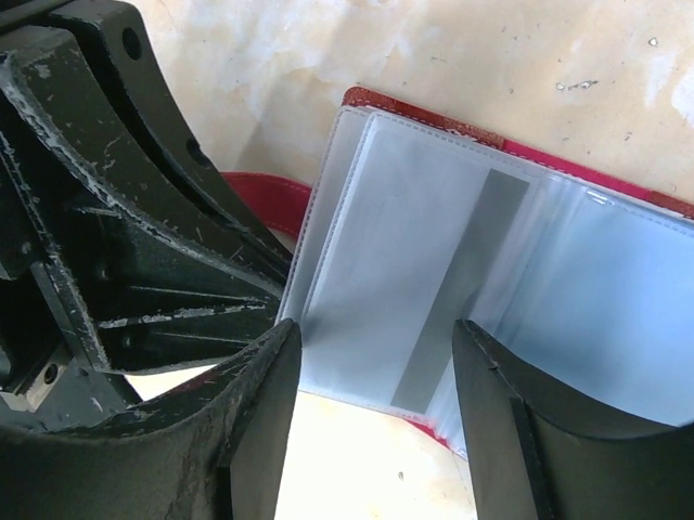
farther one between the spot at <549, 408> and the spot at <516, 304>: the spot at <516, 304>
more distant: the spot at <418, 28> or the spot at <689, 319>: the spot at <418, 28>
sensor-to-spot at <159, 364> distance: 0.160 m
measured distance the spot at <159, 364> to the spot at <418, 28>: 0.141 m
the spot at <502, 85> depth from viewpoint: 0.144 m
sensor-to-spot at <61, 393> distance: 0.281 m
